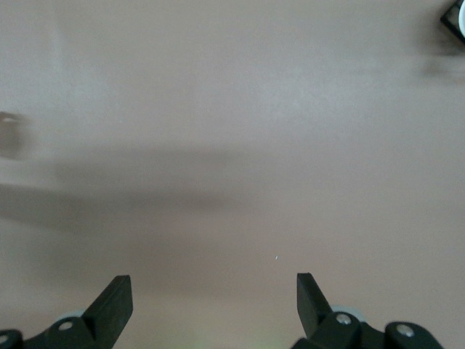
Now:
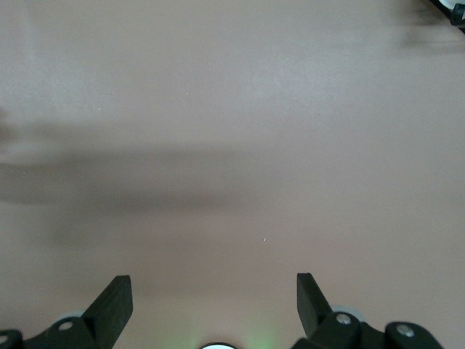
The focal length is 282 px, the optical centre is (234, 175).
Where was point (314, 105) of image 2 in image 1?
[333, 128]
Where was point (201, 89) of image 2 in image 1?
[222, 106]
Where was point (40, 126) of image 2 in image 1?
[61, 135]
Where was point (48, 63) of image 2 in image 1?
[73, 75]
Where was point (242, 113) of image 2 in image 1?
[261, 132]
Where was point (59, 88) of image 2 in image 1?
[83, 99]
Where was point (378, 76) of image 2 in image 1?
[398, 103]
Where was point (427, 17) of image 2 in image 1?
[449, 48]
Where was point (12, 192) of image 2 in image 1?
[30, 197]
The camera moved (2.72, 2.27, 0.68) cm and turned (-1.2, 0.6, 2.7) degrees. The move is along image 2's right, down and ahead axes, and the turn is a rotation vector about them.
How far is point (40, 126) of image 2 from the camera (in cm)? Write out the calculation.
Match in image 1: (61, 135)
Lens distortion: small
Without the rotation = (61, 135) rotated by (1.2, -0.6, -2.7) degrees = (55, 137)
Parallax in x = 55 - 40 = 15 px
Pixels from centre = 55 - 234 = -179 px
Depth = (focal length * move right - pixels from centre * move ahead) / parallax = (282 * 2.72 - (-179) * 0.68) / 15 = (767.04 - (-121.72)) / 15 = 888.76 / 15 = 59.3 cm
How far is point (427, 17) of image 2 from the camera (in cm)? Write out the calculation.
Match in image 1: (449, 48)
Lens distortion: small
Without the rotation = (449, 48) rotated by (1.2, -0.6, -2.7) degrees = (440, 32)
Parallax in y = 32 - 17 = 15 px
Pixels from centre = 32 - 175 = -143 px
Depth = (focal length * move down - pixels from centre * move ahead) / parallax = (282 * 2.27 - (-143) * 0.68) / 15 = (640.14 - (-97.24)) / 15 = 737.38 / 15 = 49.2 cm
